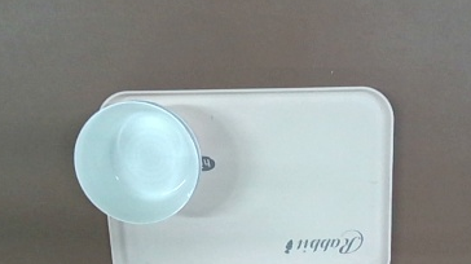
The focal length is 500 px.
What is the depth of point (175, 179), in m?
0.520
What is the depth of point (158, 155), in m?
0.517
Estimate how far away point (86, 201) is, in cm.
54.8
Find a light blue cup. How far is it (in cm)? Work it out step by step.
Pixel: (137, 152)
Edge pixels: (74, 162), (199, 162)
Size in the image = 199 − 74 = 125 px
Real size ≈ 11.8 cm
Depth = focal length × real size / size in the image = 500 × 11.8 / 125 = 47.2 cm
